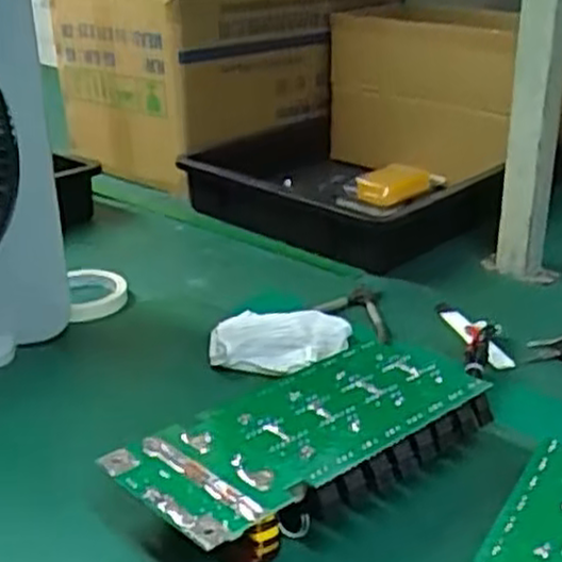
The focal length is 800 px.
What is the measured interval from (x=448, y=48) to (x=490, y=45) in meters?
0.056

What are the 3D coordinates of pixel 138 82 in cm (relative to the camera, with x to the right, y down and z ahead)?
(-19.0, -26.6, 107.4)

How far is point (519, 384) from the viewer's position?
0.730m

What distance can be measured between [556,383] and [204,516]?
39.1cm

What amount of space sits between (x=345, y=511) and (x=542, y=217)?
47.0 cm

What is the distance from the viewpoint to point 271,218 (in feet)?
3.283

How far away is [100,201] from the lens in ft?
3.641

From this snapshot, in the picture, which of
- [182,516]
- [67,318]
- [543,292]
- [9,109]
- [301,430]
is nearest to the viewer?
[182,516]

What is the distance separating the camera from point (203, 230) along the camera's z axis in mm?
1033

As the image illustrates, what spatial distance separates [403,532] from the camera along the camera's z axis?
1.836 ft

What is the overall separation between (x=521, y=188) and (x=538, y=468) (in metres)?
0.433

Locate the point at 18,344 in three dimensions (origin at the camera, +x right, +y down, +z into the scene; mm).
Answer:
(-251, 60, 777)

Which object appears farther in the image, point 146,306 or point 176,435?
point 146,306

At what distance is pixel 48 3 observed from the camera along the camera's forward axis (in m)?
1.110

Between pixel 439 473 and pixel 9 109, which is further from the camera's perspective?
pixel 9 109

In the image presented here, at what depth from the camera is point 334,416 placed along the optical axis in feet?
1.879

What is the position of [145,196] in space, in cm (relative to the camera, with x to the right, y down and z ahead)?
(-19.2, -12.0, 113.8)

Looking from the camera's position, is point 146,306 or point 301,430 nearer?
point 301,430

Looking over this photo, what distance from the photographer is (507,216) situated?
0.901 m

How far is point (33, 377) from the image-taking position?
744 mm

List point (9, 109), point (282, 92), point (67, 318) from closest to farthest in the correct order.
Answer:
1. point (9, 109)
2. point (67, 318)
3. point (282, 92)

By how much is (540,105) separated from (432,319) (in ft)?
0.843

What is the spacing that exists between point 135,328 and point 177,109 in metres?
0.386
